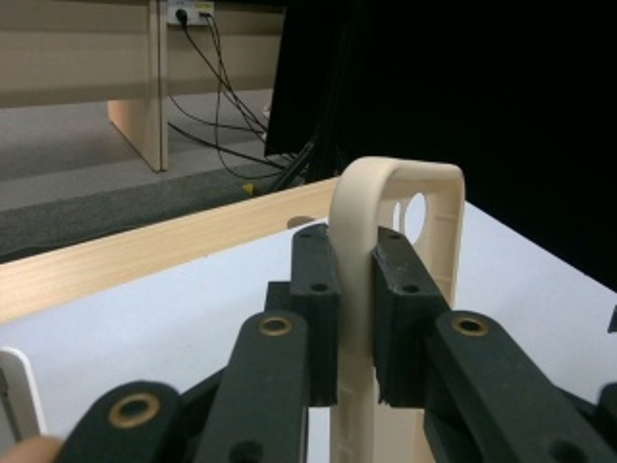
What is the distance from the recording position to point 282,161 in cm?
191.5

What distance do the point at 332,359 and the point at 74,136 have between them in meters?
2.165

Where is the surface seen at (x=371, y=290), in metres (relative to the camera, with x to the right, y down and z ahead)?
(0.014, 0.013, 0.096)

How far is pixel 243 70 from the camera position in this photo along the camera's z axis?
170.3cm

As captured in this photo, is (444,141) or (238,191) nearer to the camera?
(444,141)

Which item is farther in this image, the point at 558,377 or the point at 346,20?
the point at 346,20

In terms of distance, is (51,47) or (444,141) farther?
(51,47)

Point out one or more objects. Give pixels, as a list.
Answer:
- case (405, 193)

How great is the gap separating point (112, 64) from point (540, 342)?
1545 mm

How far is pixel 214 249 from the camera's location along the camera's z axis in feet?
1.562

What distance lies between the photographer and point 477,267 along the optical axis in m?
0.496

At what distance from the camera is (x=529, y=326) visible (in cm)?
42.9

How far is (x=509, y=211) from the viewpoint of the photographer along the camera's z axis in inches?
43.16

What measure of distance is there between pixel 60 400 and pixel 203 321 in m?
0.118

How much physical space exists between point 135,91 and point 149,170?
0.347 m

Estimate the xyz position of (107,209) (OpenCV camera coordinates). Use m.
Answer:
(-0.736, -0.081, 1.532)

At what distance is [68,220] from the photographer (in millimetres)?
1446

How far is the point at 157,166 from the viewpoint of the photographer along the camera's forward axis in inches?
69.77
